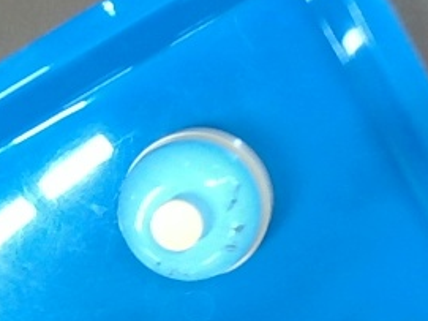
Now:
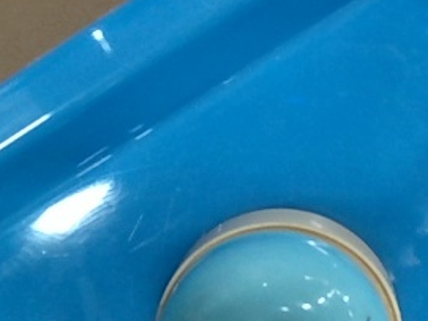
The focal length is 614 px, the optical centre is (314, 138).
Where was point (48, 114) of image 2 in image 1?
[61, 58]
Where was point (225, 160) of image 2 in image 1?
[165, 94]
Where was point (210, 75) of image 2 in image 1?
[156, 42]
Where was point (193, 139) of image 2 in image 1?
[147, 81]
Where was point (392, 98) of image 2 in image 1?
[266, 62]
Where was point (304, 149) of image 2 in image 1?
[212, 90]
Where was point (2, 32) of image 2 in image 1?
[38, 11]
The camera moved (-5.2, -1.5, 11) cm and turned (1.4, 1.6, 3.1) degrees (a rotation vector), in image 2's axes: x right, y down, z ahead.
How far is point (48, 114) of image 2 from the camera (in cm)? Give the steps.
Match in image 1: (61, 58)
Lens distortion: small
Corrected for the turn = (61, 58) rotated by (-1.4, -1.6, -3.1) degrees = (38, 87)
Parallax in y = 87 - 114 = -27 px
Pixels from centre = 87 - 138 = -51 px
Depth = (focal length * move down - pixels from centre * move ahead) / parallax = (614 * (-1.5) - (-51) * 11) / (-27) = (-921 - (-561)) / (-27) = -360 / (-27) = 13.3 cm
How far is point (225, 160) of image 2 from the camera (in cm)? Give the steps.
Match in image 1: (165, 94)
Lens distortion: small
Corrected for the turn = (165, 94) rotated by (-1.4, -1.6, -3.1) degrees = (145, 117)
Parallax in x = 145 - 225 = -80 px
Pixels from centre = 145 - 314 = -169 px
Depth = (focal length * move right - pixels from centre * move ahead) / parallax = (614 * (-5.2) - (-169) * 11) / (-80) = (-3192.8 - (-1859)) / (-80) = -1333.8 / (-80) = 16.7 cm
